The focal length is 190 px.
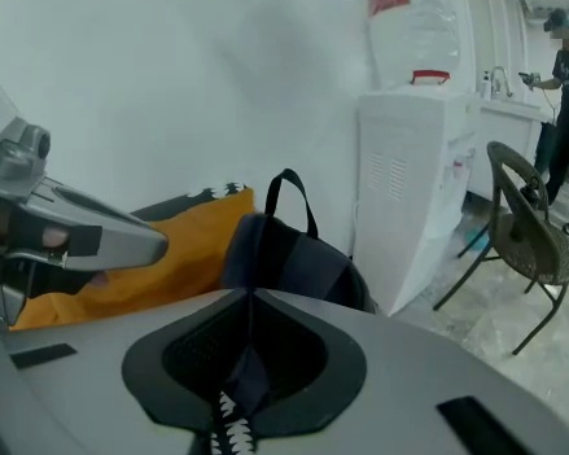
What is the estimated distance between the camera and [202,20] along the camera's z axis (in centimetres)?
28.5

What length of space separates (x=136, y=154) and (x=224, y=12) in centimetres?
44.2

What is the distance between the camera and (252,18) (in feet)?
1.066

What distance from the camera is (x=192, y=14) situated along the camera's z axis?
0.267 metres

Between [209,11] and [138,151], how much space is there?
1.349 ft

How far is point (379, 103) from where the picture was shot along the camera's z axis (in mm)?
466

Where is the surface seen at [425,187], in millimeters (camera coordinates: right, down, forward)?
(375, -91, 465)

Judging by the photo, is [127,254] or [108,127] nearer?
[127,254]

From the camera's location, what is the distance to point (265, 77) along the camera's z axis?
0.425m

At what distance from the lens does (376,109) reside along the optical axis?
1.591 ft

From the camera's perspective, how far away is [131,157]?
39.7 cm

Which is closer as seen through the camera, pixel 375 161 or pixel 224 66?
pixel 224 66

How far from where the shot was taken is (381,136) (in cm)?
51.9

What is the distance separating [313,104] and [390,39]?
290mm

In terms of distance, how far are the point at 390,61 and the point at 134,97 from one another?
0.696m

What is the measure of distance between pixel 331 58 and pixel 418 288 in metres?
0.951

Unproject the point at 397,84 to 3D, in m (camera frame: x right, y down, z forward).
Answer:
(0.338, -0.384, 0.439)

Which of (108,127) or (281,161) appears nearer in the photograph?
(108,127)

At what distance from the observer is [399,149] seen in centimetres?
48.7

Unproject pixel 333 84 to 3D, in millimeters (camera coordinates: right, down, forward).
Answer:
(166, -428, 505)

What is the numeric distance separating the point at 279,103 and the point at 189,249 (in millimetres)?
446

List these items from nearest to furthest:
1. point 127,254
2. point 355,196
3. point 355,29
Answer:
point 127,254, point 355,29, point 355,196

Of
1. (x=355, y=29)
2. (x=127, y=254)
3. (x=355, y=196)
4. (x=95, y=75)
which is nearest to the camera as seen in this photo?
(x=127, y=254)
